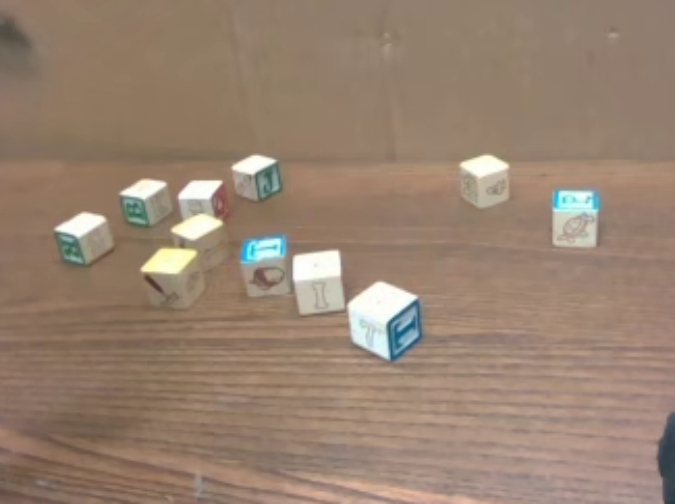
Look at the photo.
I'd like to know the width of the white cube at (x=385, y=305). -> roughly 45 mm
Straight-line distance, the pale cube at (x=316, y=268) to the green-faced cube at (x=86, y=243)? -> roughly 212 mm
Which is closer to where the photo was taken from, the green-faced cube at (x=86, y=243) or the pale cube at (x=316, y=268)? -> the pale cube
